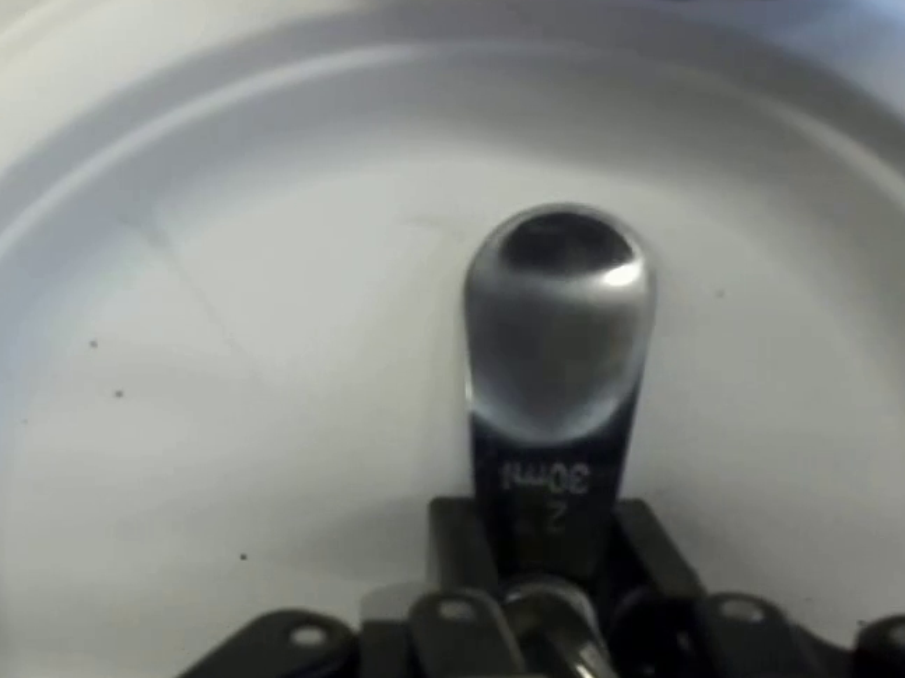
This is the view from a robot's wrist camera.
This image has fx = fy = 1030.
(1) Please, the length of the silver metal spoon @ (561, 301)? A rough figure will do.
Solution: 2 inches
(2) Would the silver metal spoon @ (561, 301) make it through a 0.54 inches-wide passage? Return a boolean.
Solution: False
